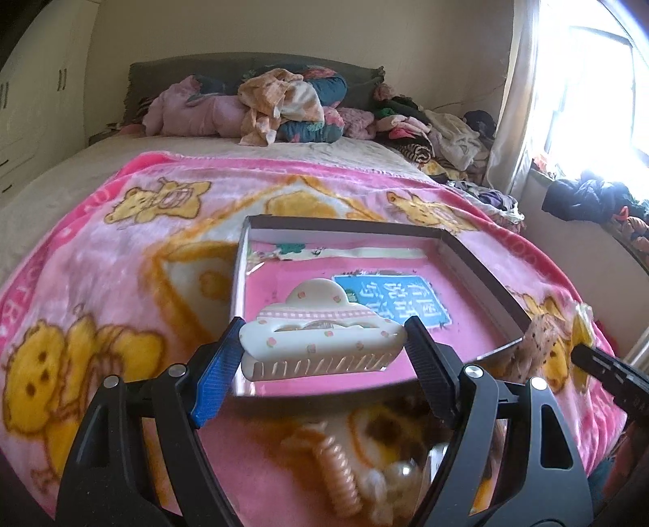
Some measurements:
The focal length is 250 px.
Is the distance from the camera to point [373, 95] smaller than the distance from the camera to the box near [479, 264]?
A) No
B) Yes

A

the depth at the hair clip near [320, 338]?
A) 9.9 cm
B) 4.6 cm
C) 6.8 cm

A

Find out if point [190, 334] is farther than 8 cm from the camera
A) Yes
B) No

A

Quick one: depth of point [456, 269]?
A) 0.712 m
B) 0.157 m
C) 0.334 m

C

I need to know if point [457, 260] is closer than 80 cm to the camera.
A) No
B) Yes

B

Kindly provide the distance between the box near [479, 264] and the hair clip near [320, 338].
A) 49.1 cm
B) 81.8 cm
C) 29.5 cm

C

